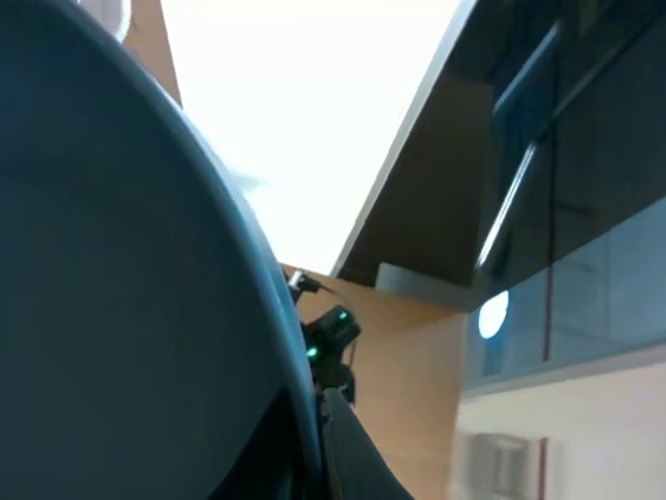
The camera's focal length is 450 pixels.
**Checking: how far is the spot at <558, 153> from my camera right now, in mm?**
2008

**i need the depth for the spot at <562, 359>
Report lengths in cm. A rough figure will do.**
231

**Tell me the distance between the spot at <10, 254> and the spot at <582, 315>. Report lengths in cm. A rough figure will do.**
249

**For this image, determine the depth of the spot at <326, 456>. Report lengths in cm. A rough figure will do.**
7

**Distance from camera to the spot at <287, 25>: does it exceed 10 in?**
yes

